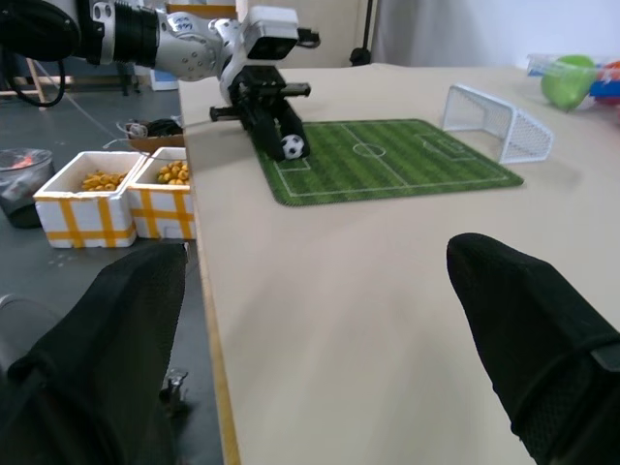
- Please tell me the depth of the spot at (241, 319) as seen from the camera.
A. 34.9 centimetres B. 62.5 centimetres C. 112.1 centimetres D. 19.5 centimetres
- D
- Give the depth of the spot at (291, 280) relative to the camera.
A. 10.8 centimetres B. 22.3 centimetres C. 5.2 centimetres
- B
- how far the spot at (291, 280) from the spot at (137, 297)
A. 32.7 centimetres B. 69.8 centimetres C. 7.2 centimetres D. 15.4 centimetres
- D
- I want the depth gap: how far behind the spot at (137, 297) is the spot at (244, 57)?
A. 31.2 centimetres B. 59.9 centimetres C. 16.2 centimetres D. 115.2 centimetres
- A
